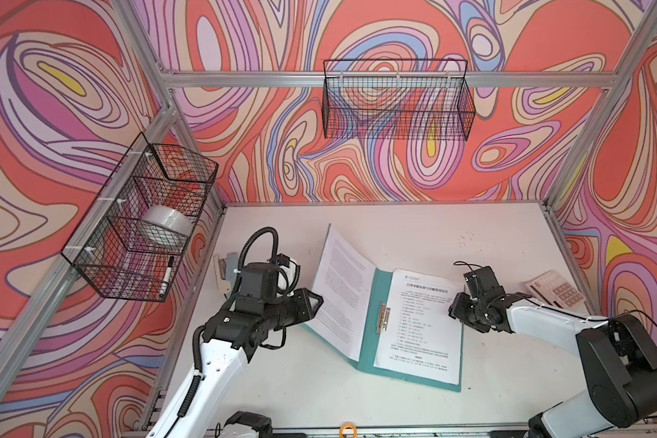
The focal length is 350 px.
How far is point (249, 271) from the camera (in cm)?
59.1
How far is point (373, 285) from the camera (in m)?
1.007
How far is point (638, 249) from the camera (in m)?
0.863
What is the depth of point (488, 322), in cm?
71.3
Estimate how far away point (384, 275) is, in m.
1.033
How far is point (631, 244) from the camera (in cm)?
88.7
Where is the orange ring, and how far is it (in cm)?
(345, 425), 77.1 cm
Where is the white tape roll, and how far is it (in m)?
(174, 219), 0.772 m
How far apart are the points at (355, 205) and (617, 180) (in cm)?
79.4
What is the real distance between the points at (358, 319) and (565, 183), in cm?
86.0
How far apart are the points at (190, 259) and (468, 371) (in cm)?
88.1
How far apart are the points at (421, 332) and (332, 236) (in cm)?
34.9
